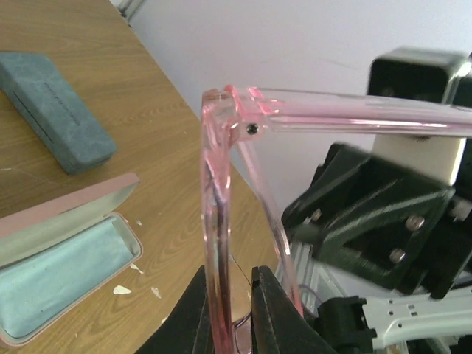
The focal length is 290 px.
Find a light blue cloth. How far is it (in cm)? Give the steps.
Location: (38, 287)
Endpoints: (44, 251), (73, 302)
Span in the image = √((73 - 44)² + (302 - 251)²) = 59 px
Real span ≈ 5.8 cm
Distance = focal length × real span / span in the image = 290 × 5.8 / 59 = 28.5 cm
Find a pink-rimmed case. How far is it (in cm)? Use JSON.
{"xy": [41, 236], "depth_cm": 26.5}
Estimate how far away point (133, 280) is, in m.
0.352
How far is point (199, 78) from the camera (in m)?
0.715
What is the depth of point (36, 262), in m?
0.278
